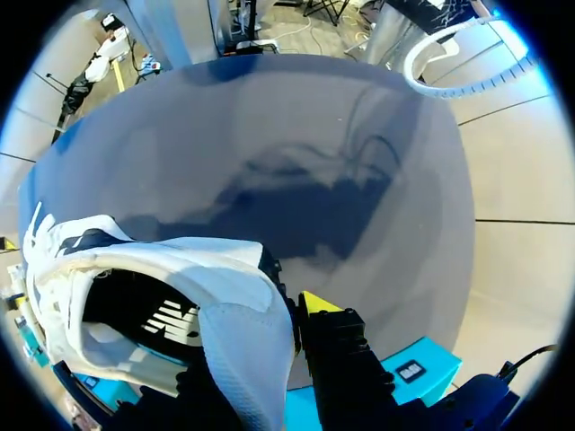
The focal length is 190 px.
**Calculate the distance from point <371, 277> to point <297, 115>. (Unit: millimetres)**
281mm

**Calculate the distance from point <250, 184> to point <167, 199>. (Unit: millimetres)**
124mm

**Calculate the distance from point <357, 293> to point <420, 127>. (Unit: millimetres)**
364mm

